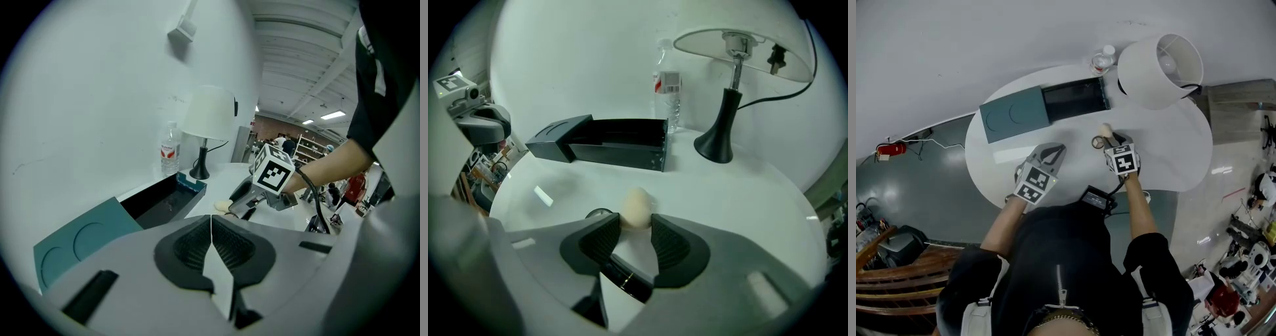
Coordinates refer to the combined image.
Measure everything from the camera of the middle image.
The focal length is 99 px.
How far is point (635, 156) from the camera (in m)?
0.17
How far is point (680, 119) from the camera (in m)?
0.27
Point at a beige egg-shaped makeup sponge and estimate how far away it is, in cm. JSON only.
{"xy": [637, 208], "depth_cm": 10.5}
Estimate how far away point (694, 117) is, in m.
0.25
